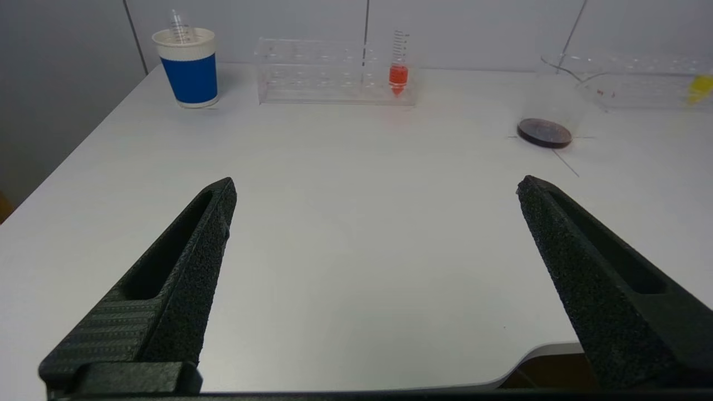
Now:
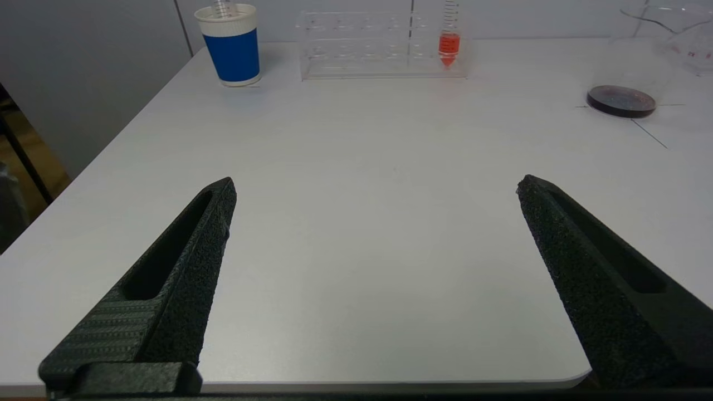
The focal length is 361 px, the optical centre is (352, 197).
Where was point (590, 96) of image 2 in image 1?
[520, 128]
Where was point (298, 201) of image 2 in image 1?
[255, 225]
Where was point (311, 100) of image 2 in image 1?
[268, 124]
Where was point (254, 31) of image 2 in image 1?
[212, 56]
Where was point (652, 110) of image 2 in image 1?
[568, 142]
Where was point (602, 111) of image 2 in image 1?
[529, 142]
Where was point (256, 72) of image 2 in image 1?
[214, 94]
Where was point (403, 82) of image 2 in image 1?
[356, 109]
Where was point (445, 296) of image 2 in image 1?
[390, 312]
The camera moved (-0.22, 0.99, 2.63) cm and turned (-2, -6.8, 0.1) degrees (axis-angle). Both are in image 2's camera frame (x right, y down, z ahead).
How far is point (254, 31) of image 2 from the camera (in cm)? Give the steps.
Same point in image 1: (212, 56)
Lens distortion: small
Corrected for the turn = (212, 56) rotated by (2, 6.8, -0.1) degrees = (258, 47)
Shift in y = 47 - 31 = 16 px
Pixels from centre = 47 - 197 = -150 px
Depth = (focal length · move down - pixels from centre · move ahead) / shift = (361 · 0.99 - (-150) · 2.63) / 16 = (357.39 - (-394.5)) / 16 = 751.89 / 16 = 47.0 cm
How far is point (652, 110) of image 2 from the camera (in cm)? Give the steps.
Same point in image 1: (568, 142)
Lens distortion: small
Corrected for the turn = (568, 142) rotated by (2, 6.8, -0.1) degrees = (632, 123)
Shift in x = 632 - 652 = -20 px
Pixels from centre = 632 - 352 = 280 px
Depth = (focal length · move right - pixels from centre · move ahead) / shift = (361 · (-0.22) - 280 · 2.63) / (-20) = (-79.42 - 736.4) / (-20) = -815.82 / (-20) = 40.8 cm
